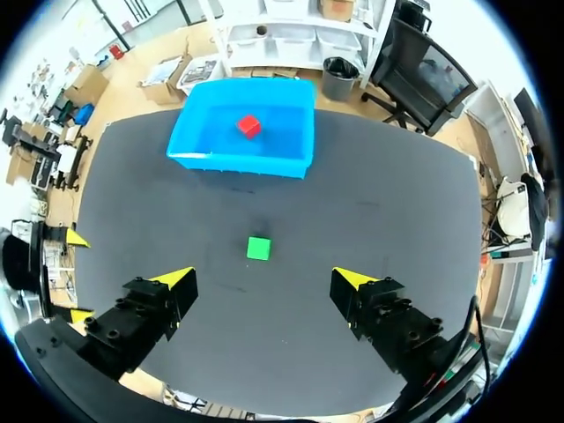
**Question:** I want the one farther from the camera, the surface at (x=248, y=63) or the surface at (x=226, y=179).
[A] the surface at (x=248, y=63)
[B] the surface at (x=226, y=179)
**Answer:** [A]

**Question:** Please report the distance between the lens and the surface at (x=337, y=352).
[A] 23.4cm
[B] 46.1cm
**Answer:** [A]

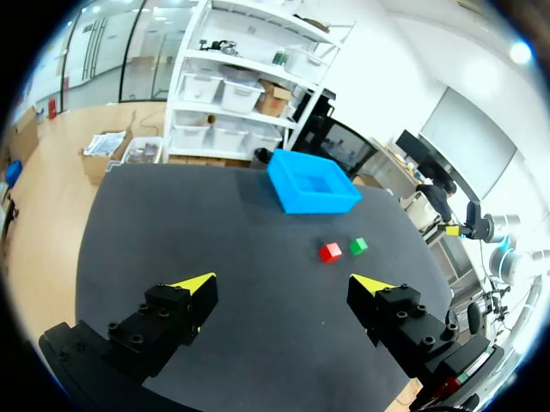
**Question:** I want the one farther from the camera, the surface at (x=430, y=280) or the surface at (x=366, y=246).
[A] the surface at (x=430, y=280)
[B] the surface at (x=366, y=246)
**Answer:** [A]

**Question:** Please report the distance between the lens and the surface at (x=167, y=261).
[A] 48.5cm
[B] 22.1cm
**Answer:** [B]

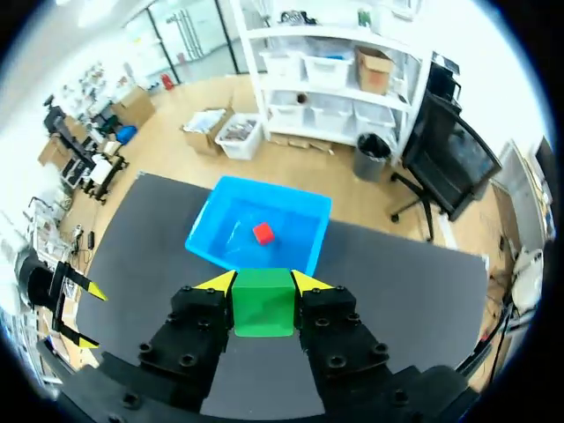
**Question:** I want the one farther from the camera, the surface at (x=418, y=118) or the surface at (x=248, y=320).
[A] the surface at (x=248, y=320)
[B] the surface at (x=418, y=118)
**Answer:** [B]

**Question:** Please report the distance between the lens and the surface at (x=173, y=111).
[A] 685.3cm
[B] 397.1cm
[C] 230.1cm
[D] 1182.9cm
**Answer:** [C]

